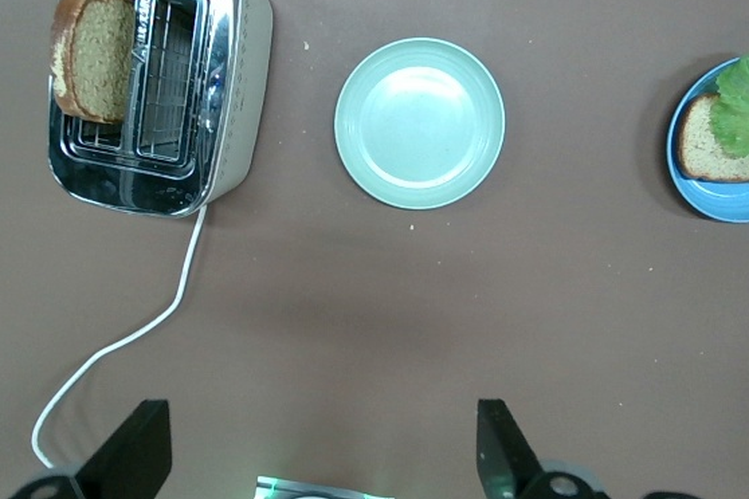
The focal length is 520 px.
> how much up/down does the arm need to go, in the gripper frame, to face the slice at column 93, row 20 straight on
up by 19.3 centimeters
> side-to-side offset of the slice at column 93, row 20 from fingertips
left by 20.1 centimeters
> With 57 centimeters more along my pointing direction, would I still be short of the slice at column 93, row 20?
no
